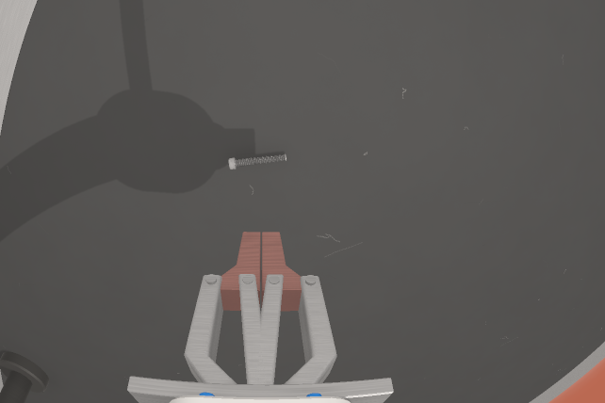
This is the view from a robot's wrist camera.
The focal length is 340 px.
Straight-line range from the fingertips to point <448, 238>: 7.7 inches.
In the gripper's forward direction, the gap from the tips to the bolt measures 3.1 inches.
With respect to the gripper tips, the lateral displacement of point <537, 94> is 8.7 inches to the right.
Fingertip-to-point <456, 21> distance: 7.7 inches.
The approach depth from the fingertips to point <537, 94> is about 3.7 inches.
